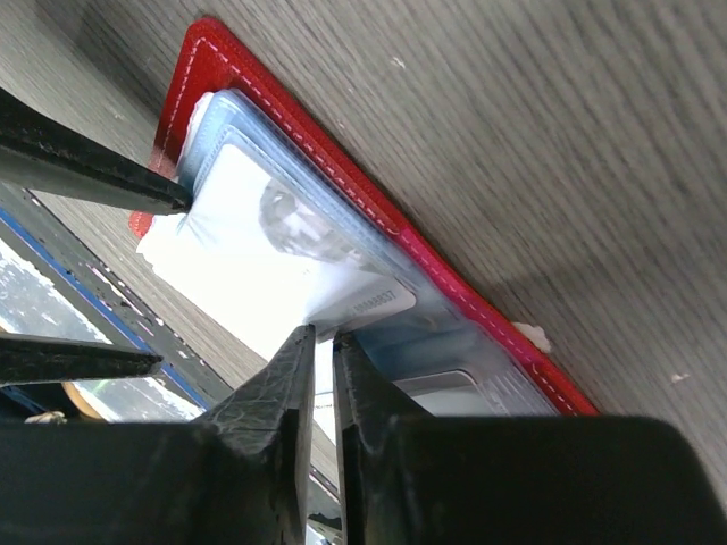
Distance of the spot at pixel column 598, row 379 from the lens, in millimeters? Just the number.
107
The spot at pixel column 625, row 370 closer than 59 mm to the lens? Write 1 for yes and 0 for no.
0
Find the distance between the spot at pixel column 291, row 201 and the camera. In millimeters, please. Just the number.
110
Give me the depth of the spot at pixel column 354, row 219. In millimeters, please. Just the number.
106
